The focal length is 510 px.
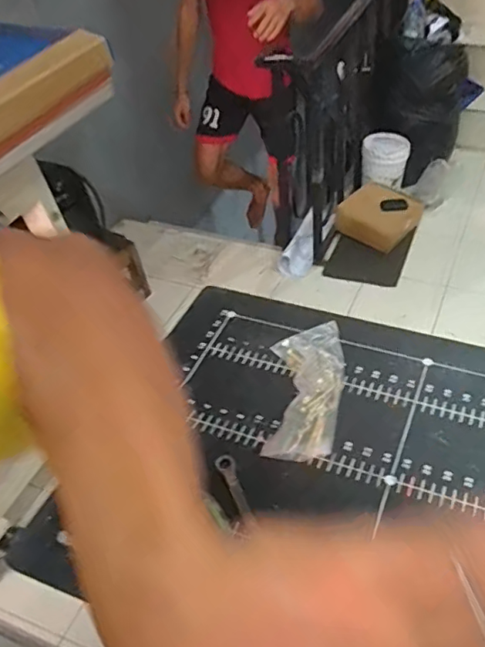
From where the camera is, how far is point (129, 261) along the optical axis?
1955mm

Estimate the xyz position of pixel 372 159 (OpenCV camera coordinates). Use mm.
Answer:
(583, -714, 2313)

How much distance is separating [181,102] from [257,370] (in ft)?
6.513

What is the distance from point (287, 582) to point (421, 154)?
253.0 cm

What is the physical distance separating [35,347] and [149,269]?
6.945 feet

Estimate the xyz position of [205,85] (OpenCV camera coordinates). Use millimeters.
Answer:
(-134, -955, 2268)

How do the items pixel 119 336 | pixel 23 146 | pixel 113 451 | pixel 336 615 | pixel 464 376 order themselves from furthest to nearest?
pixel 23 146, pixel 464 376, pixel 119 336, pixel 113 451, pixel 336 615

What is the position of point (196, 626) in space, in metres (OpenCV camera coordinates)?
(-0.014, 0.094, 0.148)

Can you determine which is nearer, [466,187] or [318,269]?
[318,269]

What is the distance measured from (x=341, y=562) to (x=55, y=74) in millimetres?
1003

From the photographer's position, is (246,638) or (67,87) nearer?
(246,638)

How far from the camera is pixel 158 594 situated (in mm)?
153

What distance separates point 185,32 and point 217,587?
7.631 ft

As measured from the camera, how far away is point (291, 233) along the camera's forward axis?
2.213 m

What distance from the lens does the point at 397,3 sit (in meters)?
2.485

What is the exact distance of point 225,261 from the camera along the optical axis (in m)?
2.299

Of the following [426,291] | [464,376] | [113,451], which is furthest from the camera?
[426,291]

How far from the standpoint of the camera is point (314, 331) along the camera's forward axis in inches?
23.22

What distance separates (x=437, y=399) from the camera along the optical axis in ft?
1.708

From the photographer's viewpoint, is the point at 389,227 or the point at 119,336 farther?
the point at 389,227

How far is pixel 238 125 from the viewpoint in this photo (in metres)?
2.363

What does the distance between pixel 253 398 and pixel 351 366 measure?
0.385 feet

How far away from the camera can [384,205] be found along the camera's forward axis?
87.69 inches
